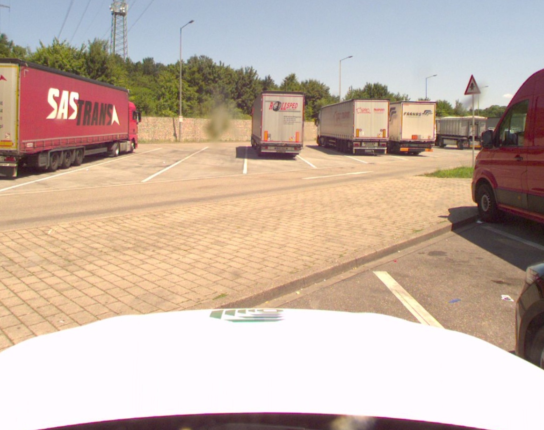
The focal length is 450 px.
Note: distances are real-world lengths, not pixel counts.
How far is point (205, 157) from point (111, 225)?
798 inches

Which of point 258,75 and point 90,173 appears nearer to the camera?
point 90,173

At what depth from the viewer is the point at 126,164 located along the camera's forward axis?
2155 centimetres

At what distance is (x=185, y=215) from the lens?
26.3 ft

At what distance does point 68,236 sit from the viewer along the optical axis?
20.7ft

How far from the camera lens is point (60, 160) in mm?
18029

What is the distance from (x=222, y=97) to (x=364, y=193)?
154 feet

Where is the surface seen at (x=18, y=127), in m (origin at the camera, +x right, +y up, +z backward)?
(-8.43, 2.78, -14.16)

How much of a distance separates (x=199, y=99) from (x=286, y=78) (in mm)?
19554

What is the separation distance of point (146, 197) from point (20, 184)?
557 centimetres

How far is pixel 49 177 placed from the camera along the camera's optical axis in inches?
626

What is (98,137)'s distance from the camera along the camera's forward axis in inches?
866

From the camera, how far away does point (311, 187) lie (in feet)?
44.0

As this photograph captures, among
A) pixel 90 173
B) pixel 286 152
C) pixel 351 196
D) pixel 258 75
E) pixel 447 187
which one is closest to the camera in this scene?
pixel 351 196

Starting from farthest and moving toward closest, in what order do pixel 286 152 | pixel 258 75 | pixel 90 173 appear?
pixel 258 75, pixel 286 152, pixel 90 173

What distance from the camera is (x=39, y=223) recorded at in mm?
7672

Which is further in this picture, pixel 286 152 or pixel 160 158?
pixel 286 152

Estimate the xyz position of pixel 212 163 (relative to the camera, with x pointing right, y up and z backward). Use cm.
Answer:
(-320, 268, -2343)

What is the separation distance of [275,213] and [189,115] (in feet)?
145

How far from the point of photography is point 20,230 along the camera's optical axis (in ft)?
21.0

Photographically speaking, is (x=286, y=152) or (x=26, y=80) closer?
(x=26, y=80)

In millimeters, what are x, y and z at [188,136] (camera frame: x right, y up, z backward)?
(-9388, 8490, -48595)

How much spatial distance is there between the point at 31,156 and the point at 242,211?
1132 centimetres
